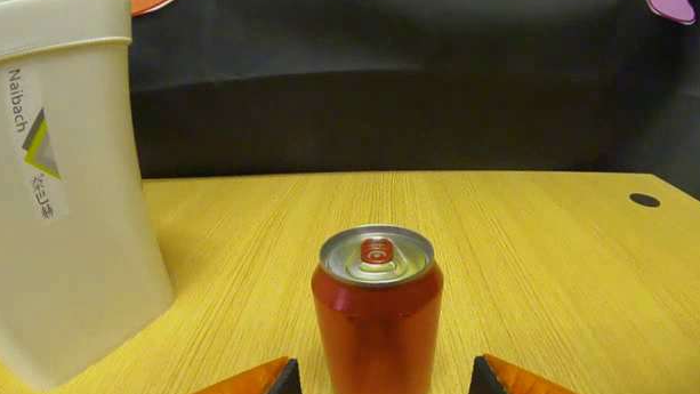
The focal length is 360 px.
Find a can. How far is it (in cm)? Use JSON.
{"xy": [379, 276], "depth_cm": 15.1}
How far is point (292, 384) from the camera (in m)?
0.129
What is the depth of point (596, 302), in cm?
27.5
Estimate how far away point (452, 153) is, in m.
0.551
